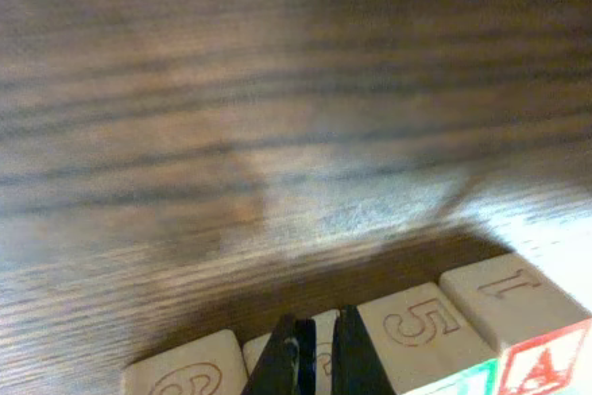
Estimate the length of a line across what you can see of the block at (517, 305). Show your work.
Physical size: about 4.2 cm
Opposite edges: (497, 258), (554, 392)
Apparent size = sqrt((554 - 497)^2 + (392 - 258)^2) = 146 px
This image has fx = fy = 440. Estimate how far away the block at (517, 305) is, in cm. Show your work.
Depth = focal length * physical size / apparent size = 440 * 4.2 / 146 = 12.7 cm
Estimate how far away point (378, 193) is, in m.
0.114
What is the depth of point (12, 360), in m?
0.102
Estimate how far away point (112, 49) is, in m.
0.079
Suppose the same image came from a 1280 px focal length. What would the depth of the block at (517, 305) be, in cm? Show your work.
Depth = focal length * physical size / apparent size = 1280 * 4.2 / 146 = 36.8 cm
